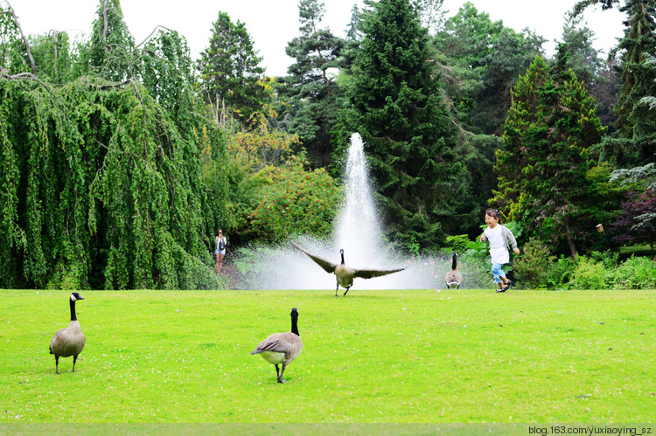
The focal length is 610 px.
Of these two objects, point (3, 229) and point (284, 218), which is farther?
point (284, 218)

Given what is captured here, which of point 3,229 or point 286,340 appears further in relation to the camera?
point 3,229

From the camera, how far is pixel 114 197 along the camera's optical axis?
15391 mm

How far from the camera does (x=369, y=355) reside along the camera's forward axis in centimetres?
744

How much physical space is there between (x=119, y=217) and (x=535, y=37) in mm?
51046

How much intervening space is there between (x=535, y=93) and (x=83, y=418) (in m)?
41.4

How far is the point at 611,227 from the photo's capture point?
24.7 metres

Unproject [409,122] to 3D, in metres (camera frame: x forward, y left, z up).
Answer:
(33.94, -4.58, 5.34)

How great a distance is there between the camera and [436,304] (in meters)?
11.6

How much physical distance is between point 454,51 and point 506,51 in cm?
435

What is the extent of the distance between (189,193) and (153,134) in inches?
75.3

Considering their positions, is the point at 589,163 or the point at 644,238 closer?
the point at 644,238

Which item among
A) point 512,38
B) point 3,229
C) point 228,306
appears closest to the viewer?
point 228,306

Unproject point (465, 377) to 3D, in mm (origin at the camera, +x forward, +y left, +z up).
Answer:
(6402, -1455, -1690)

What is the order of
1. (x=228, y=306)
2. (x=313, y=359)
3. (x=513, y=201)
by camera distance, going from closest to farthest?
(x=313, y=359) → (x=228, y=306) → (x=513, y=201)

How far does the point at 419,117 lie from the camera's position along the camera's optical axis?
109 feet

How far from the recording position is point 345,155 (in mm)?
33000

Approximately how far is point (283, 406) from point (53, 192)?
465 inches

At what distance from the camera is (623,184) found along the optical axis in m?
24.2

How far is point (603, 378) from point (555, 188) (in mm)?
19956

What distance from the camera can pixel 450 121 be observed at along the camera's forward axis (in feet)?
119

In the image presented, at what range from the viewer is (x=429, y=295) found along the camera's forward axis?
13656 mm

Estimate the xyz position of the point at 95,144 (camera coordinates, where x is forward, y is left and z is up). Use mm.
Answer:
(15922, 6098, 1929)
